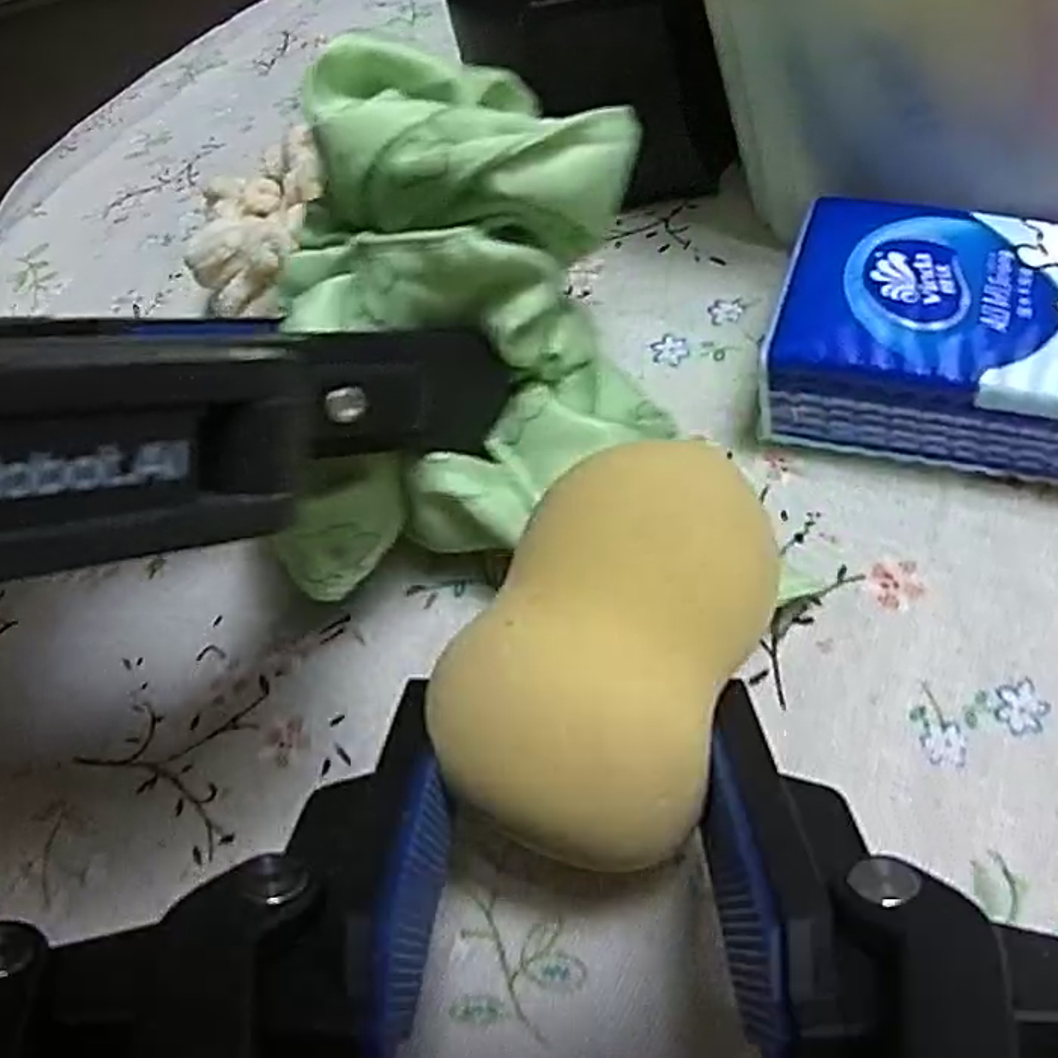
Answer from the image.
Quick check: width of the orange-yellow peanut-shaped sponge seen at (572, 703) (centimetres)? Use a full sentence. The width across the orange-yellow peanut-shaped sponge seen at (572, 703) works out to 3.0 centimetres.
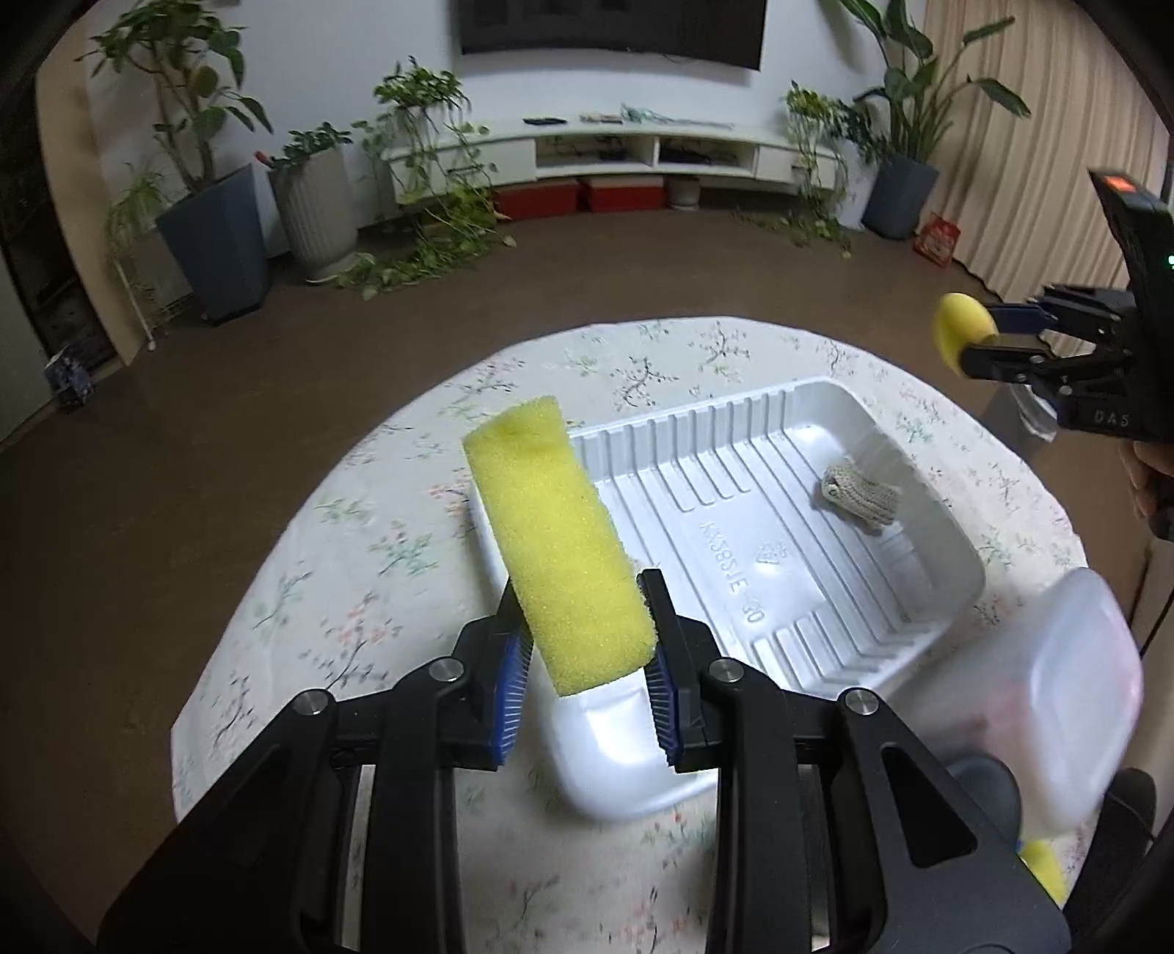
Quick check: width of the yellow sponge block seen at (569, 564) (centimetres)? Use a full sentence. The width across the yellow sponge block seen at (569, 564) works out to 2.4 centimetres.
